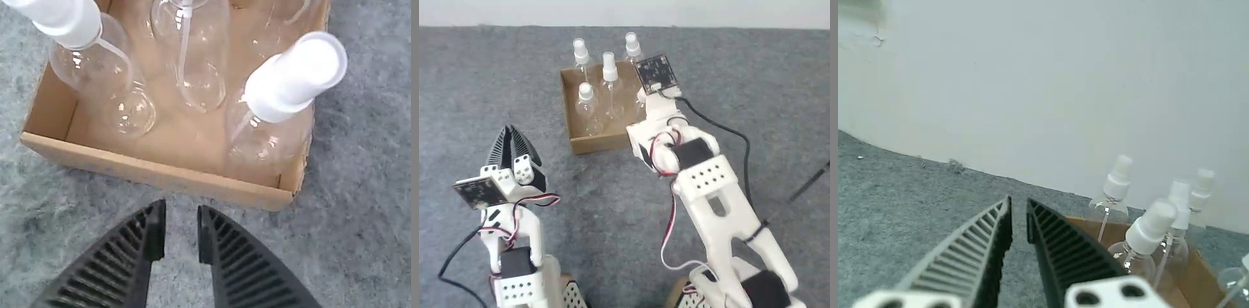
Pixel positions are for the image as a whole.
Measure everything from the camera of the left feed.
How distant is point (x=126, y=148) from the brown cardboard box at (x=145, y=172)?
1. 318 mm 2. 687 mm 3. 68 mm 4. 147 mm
3
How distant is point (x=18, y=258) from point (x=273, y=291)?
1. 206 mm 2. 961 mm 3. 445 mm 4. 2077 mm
1
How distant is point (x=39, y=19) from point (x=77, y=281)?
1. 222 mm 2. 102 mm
2
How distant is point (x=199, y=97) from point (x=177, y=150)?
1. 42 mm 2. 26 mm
1
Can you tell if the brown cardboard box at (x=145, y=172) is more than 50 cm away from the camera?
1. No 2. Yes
1
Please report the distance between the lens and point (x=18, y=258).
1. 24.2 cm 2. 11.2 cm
1
